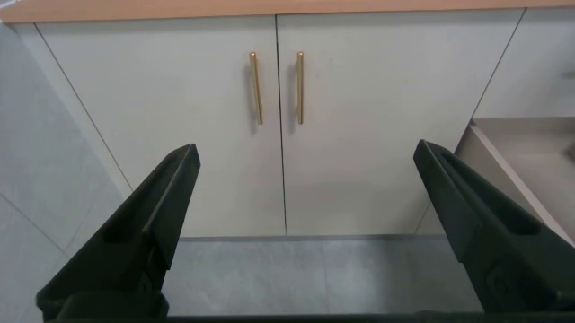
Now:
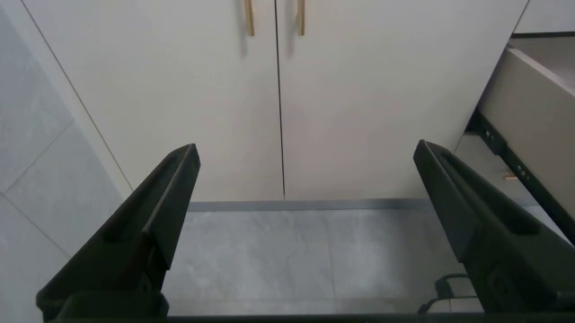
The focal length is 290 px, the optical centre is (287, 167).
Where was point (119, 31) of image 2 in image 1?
[151, 117]
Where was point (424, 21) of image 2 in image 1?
[400, 109]
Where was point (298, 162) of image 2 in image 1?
[298, 207]
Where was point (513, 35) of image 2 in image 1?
[474, 117]
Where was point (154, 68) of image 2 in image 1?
[179, 142]
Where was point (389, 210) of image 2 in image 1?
[379, 241]
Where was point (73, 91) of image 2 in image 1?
[110, 157]
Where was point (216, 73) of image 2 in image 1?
[230, 145]
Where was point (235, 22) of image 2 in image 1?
[247, 111]
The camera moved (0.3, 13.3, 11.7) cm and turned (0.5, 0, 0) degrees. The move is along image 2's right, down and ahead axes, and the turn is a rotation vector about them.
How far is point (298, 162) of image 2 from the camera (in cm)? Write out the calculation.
In image 1: (298, 207)
Lens distortion: small
Without the rotation = (298, 207) rotated by (-0.5, 0, 0) degrees = (298, 210)
Disparity in y = 210 - 162 = 48 px
Pixels from centre = 210 - 167 = 43 px
Depth = (focal length * move down - pixels from centre * move ahead) / disparity = (290 * 13.3 - 43 * 11.7) / 48 = (3857 - 503.1) / 48 = 3353.9 / 48 = 69.9 cm
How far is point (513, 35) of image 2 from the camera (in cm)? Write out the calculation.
In image 1: (474, 117)
Lens distortion: too large to triangulate
Estimated depth ≈ 50.4 cm
